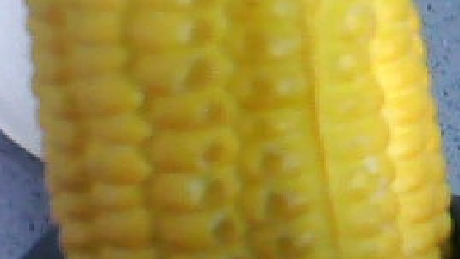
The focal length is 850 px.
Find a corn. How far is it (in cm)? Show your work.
Position in the image: (247, 185)
Endpoints: (39, 107), (422, 56)
Size in pixels = √((422 − 39)² + (107 − 56)²) = 386 px
Real size ≈ 4.4 cm
Distance from the camera = focal length × real size ÷ size in pixels = 850 × 4.4 ÷ 386 = 9.7 cm
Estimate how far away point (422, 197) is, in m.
0.10
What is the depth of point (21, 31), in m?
0.39
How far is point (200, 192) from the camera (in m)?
0.09
